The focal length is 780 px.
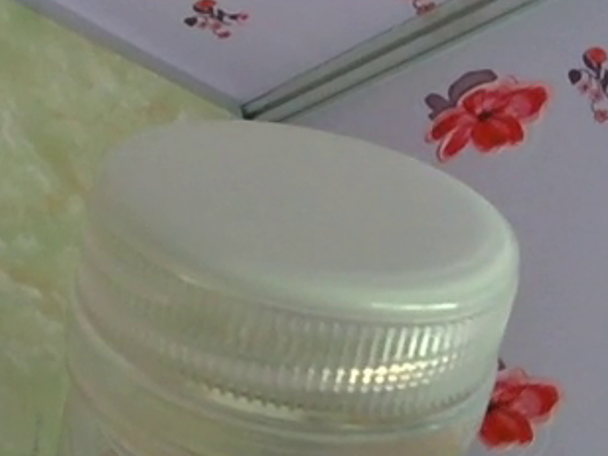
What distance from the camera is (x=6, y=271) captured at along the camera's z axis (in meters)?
0.429

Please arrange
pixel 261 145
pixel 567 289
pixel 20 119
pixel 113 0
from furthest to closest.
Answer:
pixel 567 289
pixel 113 0
pixel 20 119
pixel 261 145

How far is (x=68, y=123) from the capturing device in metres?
0.530

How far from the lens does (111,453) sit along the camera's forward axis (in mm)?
69

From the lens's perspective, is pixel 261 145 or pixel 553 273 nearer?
pixel 261 145

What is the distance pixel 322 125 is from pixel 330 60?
0.070 metres

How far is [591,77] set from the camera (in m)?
0.732

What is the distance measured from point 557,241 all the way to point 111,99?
0.415m

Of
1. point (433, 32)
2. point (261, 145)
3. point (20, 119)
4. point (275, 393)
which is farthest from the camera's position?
point (433, 32)

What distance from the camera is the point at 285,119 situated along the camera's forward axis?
0.853m

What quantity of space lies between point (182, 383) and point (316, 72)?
781mm

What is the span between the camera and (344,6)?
2.393 ft

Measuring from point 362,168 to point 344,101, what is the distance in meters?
0.761

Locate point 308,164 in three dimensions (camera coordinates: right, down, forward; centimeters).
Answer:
(0.0, -0.7, 8.3)

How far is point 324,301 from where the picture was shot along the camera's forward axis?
6.2cm

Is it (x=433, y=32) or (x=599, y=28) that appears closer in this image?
(x=599, y=28)

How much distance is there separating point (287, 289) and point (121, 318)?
0.015 meters

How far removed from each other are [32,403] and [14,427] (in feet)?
0.065

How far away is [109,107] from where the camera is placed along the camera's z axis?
1.914ft

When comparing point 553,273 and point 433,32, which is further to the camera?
point 433,32

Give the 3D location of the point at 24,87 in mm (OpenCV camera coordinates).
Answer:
(-186, -94, 500)

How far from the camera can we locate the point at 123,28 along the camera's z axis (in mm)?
647

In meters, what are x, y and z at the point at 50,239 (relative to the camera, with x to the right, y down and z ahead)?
(-0.158, 0.007, 0.471)
